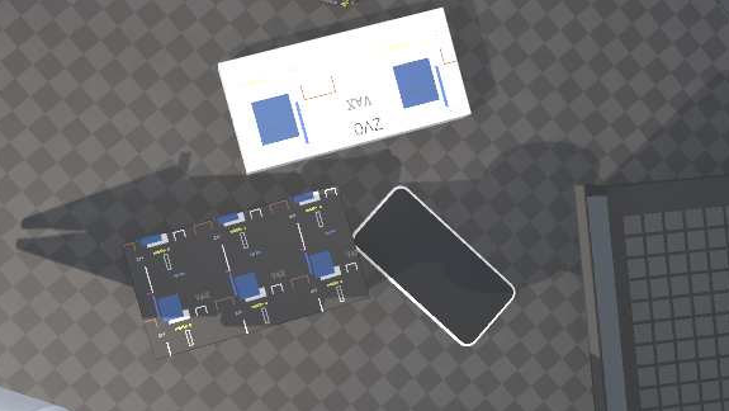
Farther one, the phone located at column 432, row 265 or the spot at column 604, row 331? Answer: phone located at column 432, row 265
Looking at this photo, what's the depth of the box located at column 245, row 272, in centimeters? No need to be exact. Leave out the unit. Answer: 85
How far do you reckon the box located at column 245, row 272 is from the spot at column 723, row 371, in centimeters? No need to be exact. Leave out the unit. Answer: 43
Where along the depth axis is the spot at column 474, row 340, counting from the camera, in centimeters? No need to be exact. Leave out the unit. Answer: 93
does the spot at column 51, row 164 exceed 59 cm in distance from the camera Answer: yes
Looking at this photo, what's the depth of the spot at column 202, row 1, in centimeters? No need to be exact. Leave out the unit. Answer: 92
